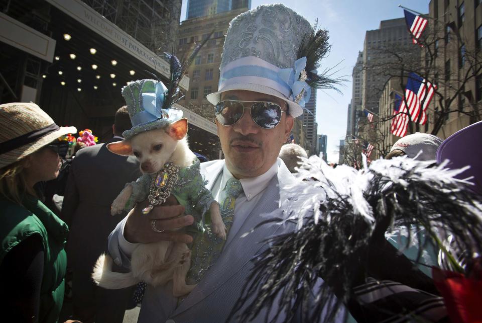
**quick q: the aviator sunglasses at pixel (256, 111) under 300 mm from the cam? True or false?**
false

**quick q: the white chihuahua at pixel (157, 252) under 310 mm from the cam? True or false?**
false

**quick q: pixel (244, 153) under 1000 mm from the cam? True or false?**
true

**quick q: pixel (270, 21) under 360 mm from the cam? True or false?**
false

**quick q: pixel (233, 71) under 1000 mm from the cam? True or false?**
true

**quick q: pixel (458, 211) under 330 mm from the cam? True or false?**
true

